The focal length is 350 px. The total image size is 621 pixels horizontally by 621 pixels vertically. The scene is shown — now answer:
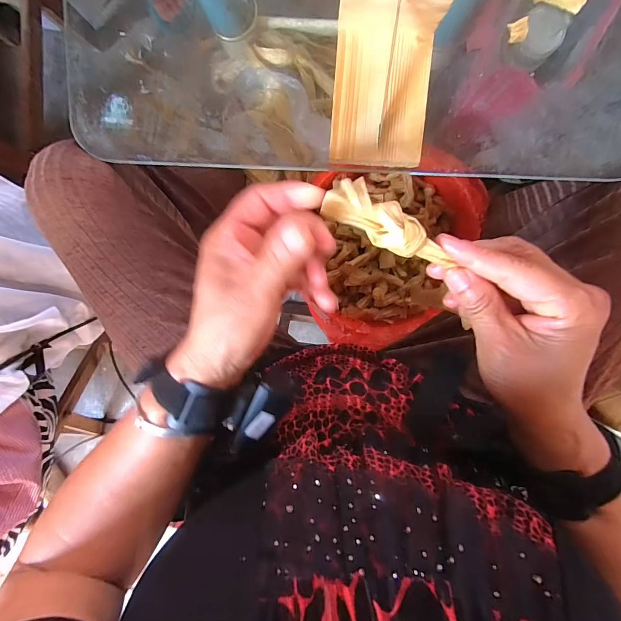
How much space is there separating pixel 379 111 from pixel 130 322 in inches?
11.43

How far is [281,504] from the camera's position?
0.607 ft

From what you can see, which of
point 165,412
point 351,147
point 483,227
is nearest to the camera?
point 165,412

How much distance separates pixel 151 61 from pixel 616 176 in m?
0.84

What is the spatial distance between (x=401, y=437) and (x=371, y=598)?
0.14 metres

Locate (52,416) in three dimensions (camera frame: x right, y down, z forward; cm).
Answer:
(-36.2, 14.8, 48.7)

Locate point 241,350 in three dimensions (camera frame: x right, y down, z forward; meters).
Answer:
(-0.045, 0.026, 0.228)

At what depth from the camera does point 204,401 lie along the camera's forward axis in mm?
239

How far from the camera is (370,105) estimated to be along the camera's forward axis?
283 mm

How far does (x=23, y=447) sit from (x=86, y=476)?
253mm

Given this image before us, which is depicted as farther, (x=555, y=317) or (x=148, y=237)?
(x=148, y=237)

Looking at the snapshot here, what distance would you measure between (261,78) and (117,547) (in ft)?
1.98

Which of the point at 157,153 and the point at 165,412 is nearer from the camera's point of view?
the point at 165,412

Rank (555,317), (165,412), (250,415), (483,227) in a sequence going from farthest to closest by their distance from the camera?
(483,227), (250,415), (165,412), (555,317)

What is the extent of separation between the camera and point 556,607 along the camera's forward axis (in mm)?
161

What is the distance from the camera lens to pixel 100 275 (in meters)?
0.32

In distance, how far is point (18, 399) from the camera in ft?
1.34

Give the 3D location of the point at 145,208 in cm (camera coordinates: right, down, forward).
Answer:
(-15.3, -9.4, 32.4)

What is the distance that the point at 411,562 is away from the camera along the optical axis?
0.568 feet

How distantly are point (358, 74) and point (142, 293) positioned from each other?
26.6 cm

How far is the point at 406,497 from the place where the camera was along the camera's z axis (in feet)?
0.67

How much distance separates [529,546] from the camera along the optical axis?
18.7 cm
